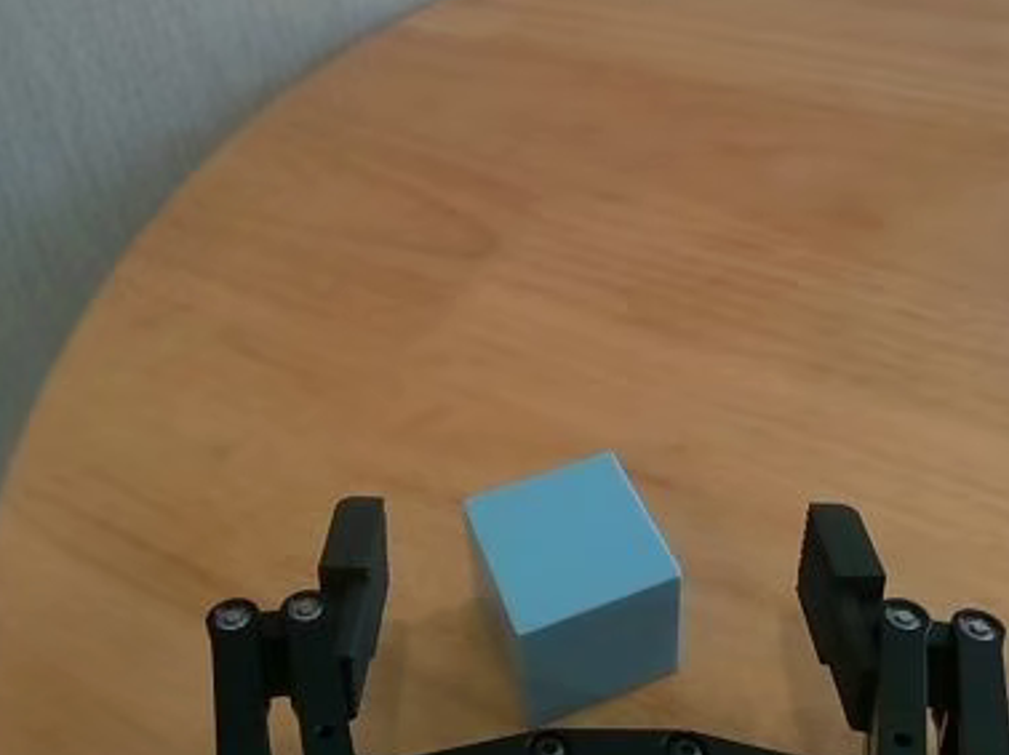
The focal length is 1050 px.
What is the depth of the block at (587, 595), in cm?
18.8
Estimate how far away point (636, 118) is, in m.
0.34
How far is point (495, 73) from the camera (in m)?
0.37
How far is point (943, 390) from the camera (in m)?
0.24
